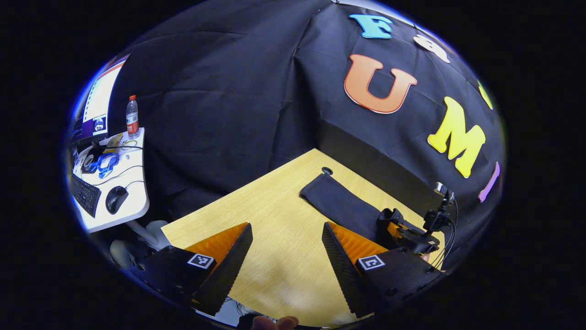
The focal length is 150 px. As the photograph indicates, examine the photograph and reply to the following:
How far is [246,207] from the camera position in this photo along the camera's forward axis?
34.7 centimetres

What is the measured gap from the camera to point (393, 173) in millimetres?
559

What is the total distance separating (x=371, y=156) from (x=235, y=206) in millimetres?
589

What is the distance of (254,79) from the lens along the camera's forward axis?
540 millimetres

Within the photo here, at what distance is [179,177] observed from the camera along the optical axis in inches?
26.06

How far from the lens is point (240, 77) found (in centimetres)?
50.0

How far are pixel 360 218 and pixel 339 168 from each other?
300mm

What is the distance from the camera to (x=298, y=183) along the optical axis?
0.49 meters

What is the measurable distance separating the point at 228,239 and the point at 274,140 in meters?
0.73

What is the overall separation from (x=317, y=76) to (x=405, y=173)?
0.65m

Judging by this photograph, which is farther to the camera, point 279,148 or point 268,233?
point 279,148

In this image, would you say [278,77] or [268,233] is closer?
[268,233]

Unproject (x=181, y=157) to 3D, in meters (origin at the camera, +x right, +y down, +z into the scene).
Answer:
(-0.548, -0.056, 0.579)

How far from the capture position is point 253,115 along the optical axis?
0.65m

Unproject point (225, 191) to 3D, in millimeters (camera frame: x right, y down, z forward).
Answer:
(-408, 168, 830)

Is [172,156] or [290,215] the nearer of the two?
[290,215]

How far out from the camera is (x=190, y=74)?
0.35m

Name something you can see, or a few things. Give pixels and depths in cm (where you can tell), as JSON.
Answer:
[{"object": "keyboard", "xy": [84, 194]}, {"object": "jeans", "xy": [339, 201], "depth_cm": 46.0}, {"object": "white side desk", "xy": [132, 209]}]
